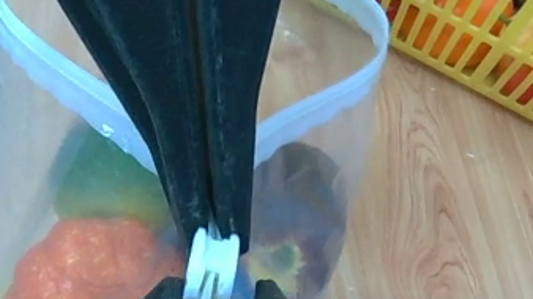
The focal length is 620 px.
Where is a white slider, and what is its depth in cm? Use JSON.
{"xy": [213, 266], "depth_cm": 12.8}
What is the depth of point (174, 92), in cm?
11.3
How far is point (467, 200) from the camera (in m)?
0.447
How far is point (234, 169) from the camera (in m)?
0.125
